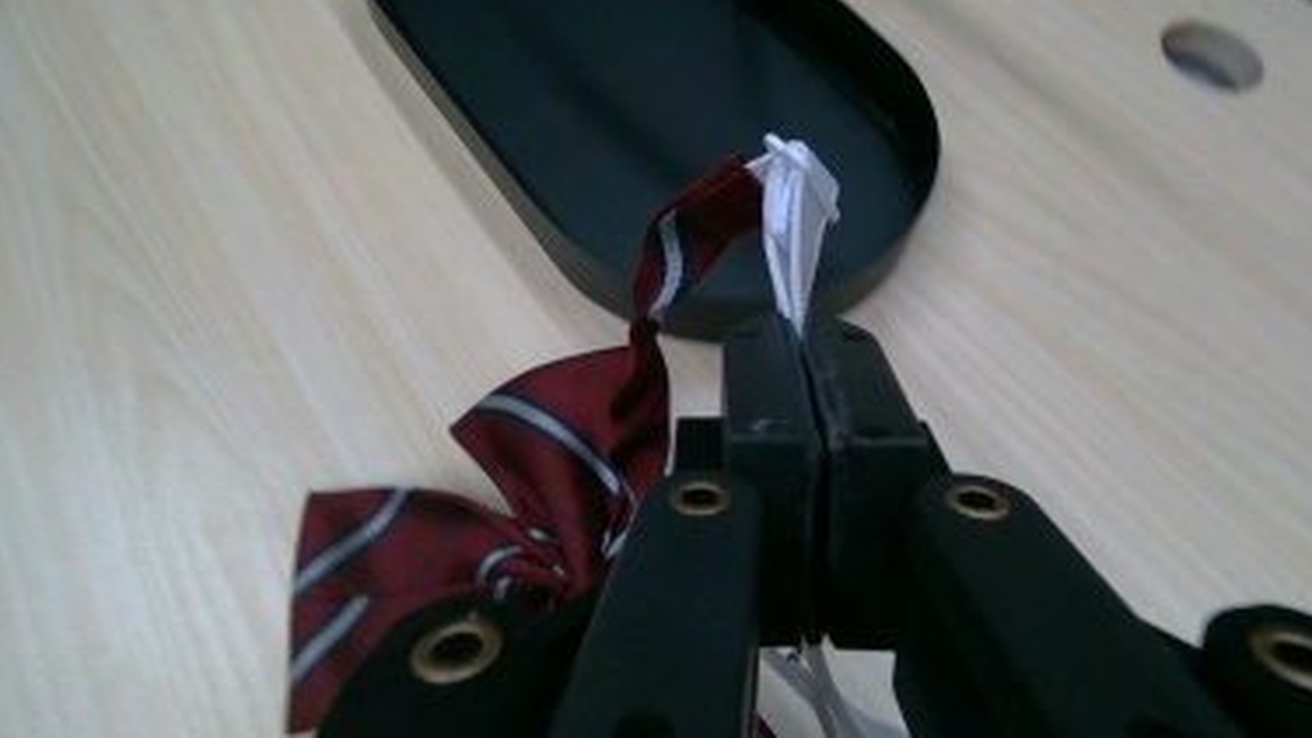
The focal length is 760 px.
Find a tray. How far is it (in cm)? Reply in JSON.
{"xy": [589, 57], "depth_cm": 32.5}
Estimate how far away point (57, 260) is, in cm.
26.1
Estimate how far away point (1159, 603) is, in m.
0.23
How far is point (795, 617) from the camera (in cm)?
7.7
